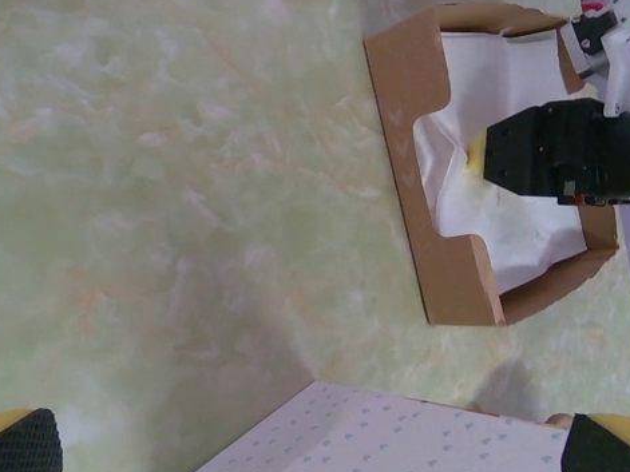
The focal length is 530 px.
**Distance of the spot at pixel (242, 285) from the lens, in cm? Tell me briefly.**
Around 27.9 centimetres.

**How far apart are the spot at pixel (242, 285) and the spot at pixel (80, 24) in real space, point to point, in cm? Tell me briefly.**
They're about 14.7 centimetres apart.

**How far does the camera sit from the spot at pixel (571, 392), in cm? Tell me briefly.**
It's roughly 50.6 centimetres from the lens.

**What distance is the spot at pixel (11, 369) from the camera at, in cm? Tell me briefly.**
Approximately 20.5 centimetres.

